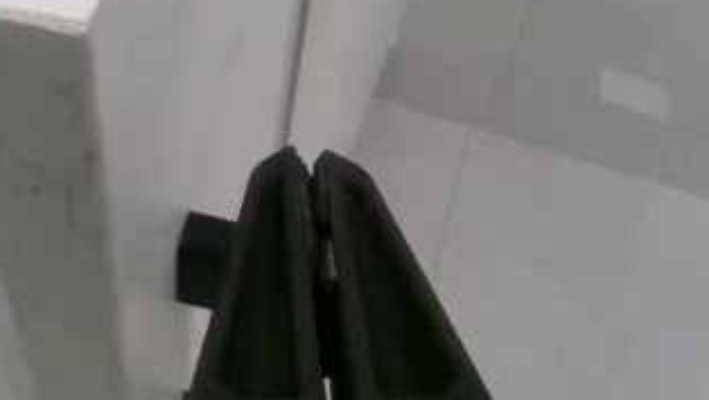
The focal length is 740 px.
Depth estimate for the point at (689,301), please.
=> Roughly 1015 mm
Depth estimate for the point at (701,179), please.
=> Roughly 1174 mm
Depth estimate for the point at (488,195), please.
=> Roughly 1079 mm
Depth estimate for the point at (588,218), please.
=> Roughly 1081 mm
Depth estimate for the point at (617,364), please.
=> Roughly 935 mm
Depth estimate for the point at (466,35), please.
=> Roughly 1133 mm
